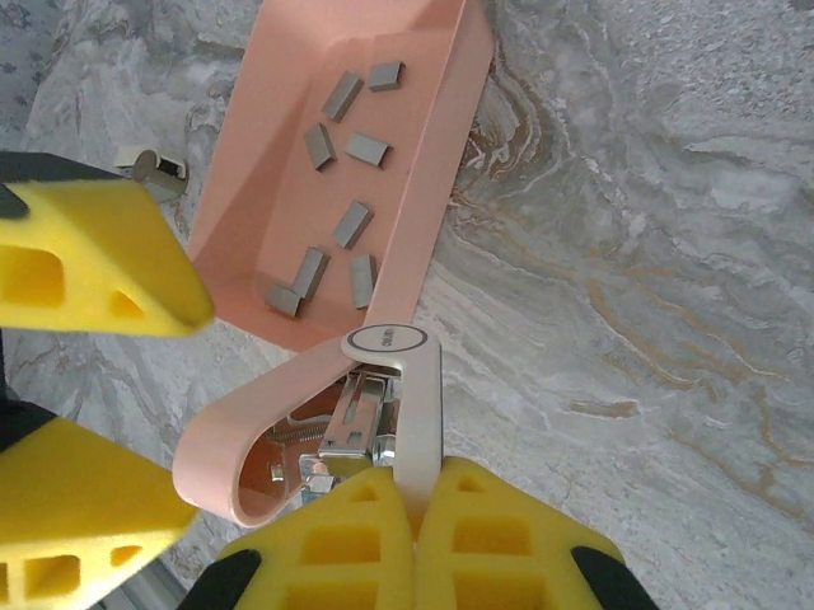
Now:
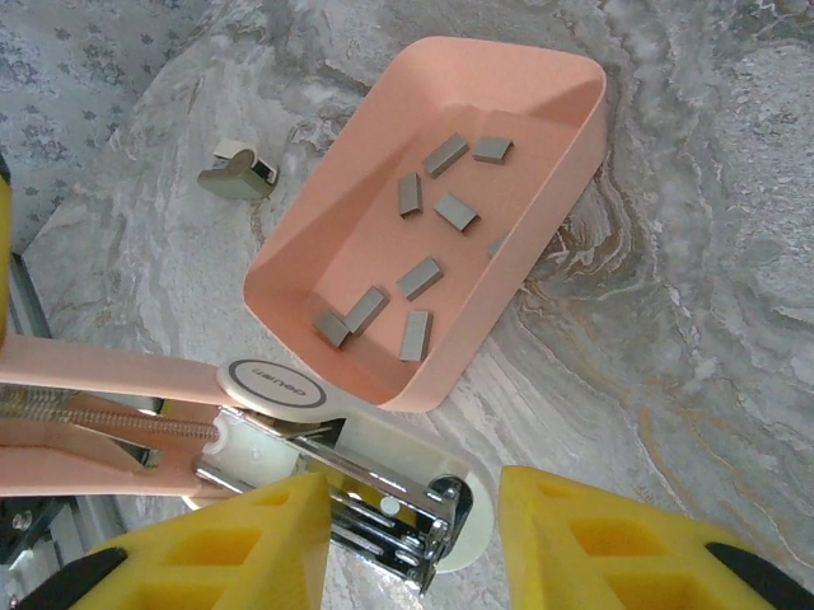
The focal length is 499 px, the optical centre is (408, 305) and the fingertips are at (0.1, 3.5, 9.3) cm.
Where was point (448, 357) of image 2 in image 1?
[394, 291]
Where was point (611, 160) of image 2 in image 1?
[501, 51]
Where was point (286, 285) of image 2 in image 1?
[227, 273]
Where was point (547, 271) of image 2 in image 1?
[470, 179]
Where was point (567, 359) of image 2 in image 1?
[510, 256]
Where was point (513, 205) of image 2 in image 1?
[417, 125]
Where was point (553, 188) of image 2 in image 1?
[448, 94]
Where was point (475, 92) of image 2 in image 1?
[353, 22]
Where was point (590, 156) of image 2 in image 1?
[477, 54]
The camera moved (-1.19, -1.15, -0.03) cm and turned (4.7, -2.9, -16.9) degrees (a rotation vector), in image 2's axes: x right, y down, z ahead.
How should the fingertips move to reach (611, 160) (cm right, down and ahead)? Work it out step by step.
In image 1: (501, 51)
Lens distortion: small
Corrected for the turn = (501, 51) rotated by (-4.7, 2.9, 16.9) degrees = (586, 137)
Disparity in x = 586 − 611 = -25 px
Pixels from centre = 586 − 408 = 178 px
Depth = (focal length × move right − pixels from centre × move ahead) / disparity = (499 × (-1.19) − 178 × (-0.03)) / (-25) = (-593.81 − (-5.34)) / (-25) = -588.47 / (-25) = 23.5 cm
Right of the camera = (x − centre x) × depth / focal length = (611 − 408) × 23.5 / 499 = 9.6 cm
Down from the camera = (y − centre y) × depth / focal length = (160 − 305) × 23.5 / 499 = -6.8 cm
Offset = (right, down, depth) − fingertips = (9.6, -6.8, 23.5) − (0.1, 3.5, 9.3) = (9.5, -10.3, 14.2) cm
Between the fingers? no
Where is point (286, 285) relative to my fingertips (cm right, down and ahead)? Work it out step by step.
In image 1: (227, 273)
Lens distortion: small
Corrected for the turn = (227, 273) rotated by (-4.7, 2.9, 16.9) degrees = (266, 267)
Disparity in x = 266 − 286 = -20 px
Pixels from centre = 266 − 408 = -142 px
Depth = (focal length × move right − pixels from centre × move ahead) / disparity = (499 × (-1.19) − (-142) × (-0.03)) / (-20) = (-593.81 − 4.26) / (-20) = -598.07 / (-20) = 29.9 cm
Right of the camera = (x − centre x) × depth / focal length = (286 − 408) × 29.9 / 499 = -7.3 cm
Down from the camera = (y − centre y) × depth / focal length = (285 − 305) × 29.9 / 499 = -1.2 cm
Offset = (right, down, depth) − fingertips = (-7.3, -1.2, 29.9) − (0.1, 3.5, 9.3) = (-7.4, -4.7, 20.6) cm
Between the fingers? no
